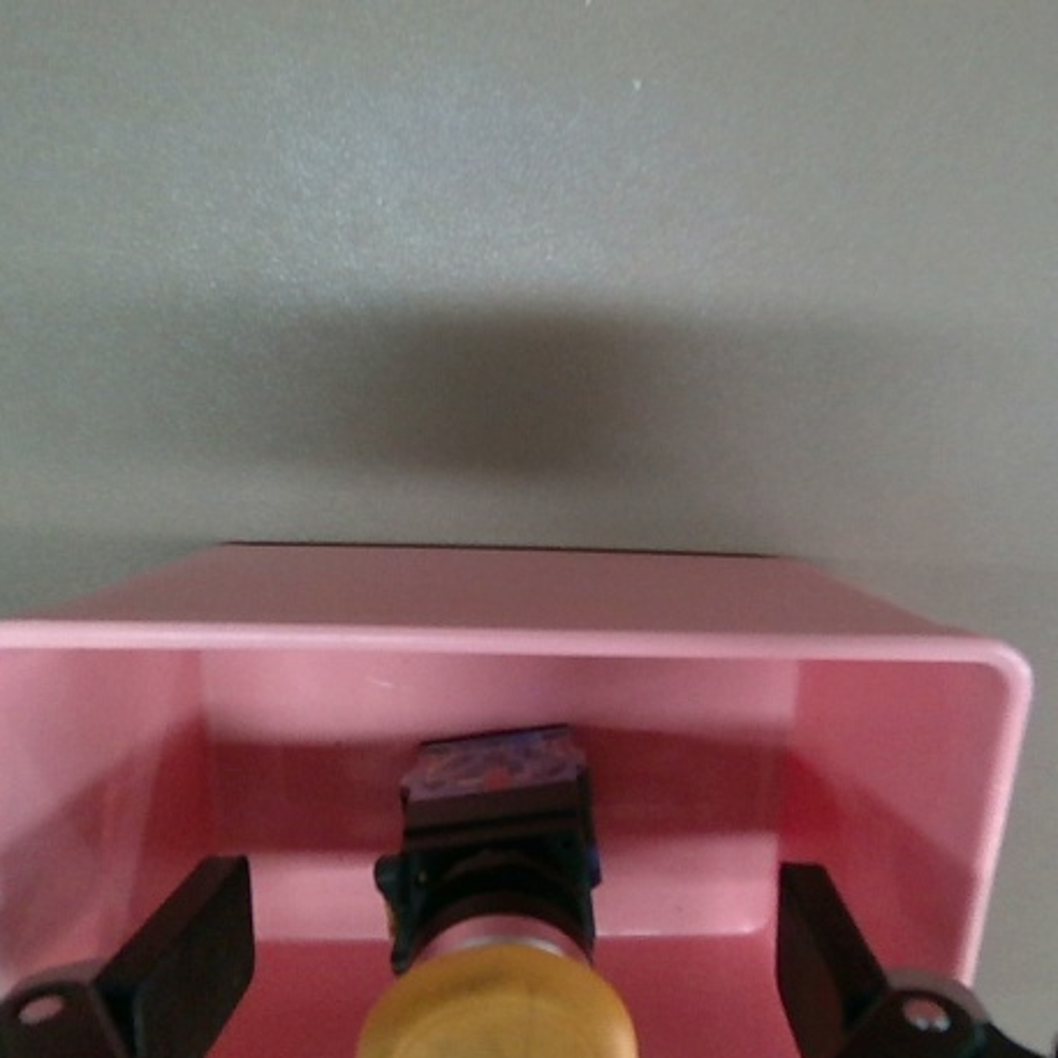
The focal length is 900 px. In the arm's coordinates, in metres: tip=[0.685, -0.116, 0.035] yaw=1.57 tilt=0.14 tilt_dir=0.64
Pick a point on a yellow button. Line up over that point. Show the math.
Yellow button: pixel (494, 1052)
Where the gripper would land: (523, 885)
Gap right in the image ≈ -0.006 m
Gap up in the image ≈ 0.005 m, ignoring height (the point only appears below the landing spot because of the viewpoint)
Image right, in the arm's axes = (cos(yaw), sin(yaw)) = (cos(1.57), sin(1.57)) = (0.001, 1.000)
Image up, in the arm's axes = (-sin(yaw), cos(yaw)) = (-1.000, 0.001)
Move = gap right × image right + gap up × image up = -0.006 × (0.001, 1.000) + 0.005 × (-1.000, 0.001) = (-0.005, -0.006) m
Goal = tip + move = (0.685, -0.116) + (-0.005, -0.006) = (0.680, -0.122) m
Length of the move = √((-0.005)² + (-0.006)²) = 0.008 m
Lined up before moving (within 0.02 m)? 0.008 < 0.02, so yes
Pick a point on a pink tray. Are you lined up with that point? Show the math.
Pink tray: pixel (485, 640)
Where the gripper would land: (523, 885)
Gap right in the image ≈ -0.005 m
Gap up in the image ≈ 0.058 m
Image right, in the arm's axes = (cos(yaw), sin(yaw)) = (cos(1.57), sin(1.57)) = (0.001, 1.000)
Image up, in the arm's axes = (-sin(yaw), cos(yaw)) = (-1.000, 0.001)
Move = gap right × image right + gap up × image up = -0.005 × (0.001, 1.000) + 0.058 × (-1.000, 0.001) = (-0.058, -0.005) m
Goal = tip + move = (0.685, -0.116) + (-0.058, -0.005) = (0.627, -0.121) m
Length of the move = √((-0.058)² + (-0.005)²) = 0.058 m
Lined up (within 0.02 m)? 0.058 ≥ 0.02, so no
